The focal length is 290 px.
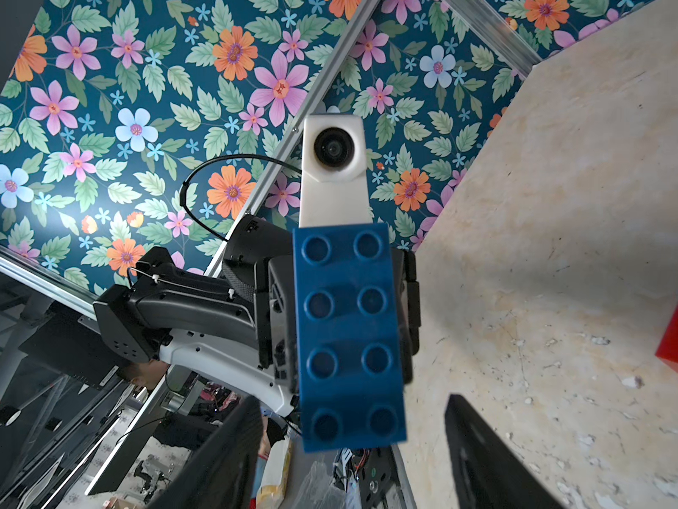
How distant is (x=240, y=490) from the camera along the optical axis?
0.080 metres

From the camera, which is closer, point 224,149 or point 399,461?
point 399,461

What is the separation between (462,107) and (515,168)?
0.290 m

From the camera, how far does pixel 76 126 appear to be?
603 millimetres

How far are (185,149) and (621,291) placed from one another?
0.749 metres

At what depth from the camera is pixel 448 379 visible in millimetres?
385

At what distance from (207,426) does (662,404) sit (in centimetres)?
29.1

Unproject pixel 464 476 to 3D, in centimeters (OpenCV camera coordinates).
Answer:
(3.6, 5.9, 8.2)

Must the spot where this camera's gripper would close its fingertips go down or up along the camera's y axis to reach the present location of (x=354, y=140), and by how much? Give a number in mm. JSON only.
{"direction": "up", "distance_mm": 100}

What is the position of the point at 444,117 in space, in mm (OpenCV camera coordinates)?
(266, -320, 700)

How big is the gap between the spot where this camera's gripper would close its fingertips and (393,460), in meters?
0.374

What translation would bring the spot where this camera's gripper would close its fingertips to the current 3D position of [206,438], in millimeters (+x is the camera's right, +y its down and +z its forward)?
(-42, 3, -10)

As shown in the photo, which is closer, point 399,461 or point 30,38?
point 399,461

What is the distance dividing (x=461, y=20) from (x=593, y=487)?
0.821 m

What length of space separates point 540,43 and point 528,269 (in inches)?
22.12

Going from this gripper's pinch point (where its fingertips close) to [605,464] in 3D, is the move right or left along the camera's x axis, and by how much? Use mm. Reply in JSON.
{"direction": "right", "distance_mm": 193}

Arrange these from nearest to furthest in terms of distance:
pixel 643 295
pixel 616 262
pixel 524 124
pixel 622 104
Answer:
pixel 643 295, pixel 616 262, pixel 622 104, pixel 524 124

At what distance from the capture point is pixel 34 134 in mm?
598

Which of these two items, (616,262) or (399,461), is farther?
(399,461)

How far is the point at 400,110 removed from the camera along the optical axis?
689mm

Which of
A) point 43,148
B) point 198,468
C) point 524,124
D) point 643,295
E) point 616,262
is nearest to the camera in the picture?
point 198,468

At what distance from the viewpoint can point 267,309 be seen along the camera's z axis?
0.170 metres

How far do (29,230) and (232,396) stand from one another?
0.802 m

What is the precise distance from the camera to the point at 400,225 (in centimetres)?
74.3

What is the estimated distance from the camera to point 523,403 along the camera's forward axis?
0.281 metres

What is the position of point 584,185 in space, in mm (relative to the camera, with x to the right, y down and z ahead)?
(304, -80, 344)

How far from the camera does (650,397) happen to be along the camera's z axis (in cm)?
20.3
